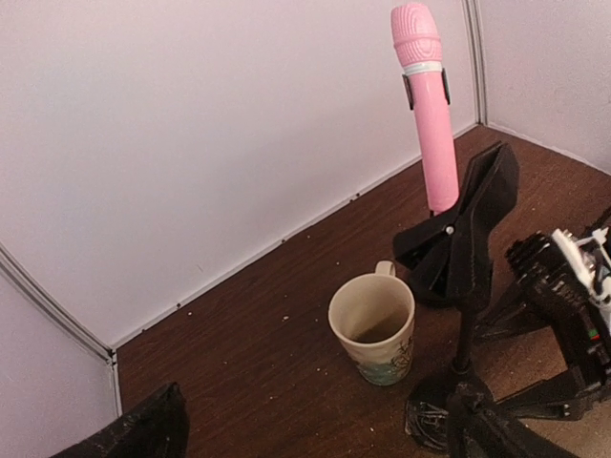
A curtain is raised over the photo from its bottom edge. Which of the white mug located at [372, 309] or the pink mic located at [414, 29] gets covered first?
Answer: the white mug
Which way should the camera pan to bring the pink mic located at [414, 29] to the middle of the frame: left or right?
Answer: right
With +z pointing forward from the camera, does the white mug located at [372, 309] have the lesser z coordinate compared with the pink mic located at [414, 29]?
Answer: no
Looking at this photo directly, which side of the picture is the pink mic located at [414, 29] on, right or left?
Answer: right
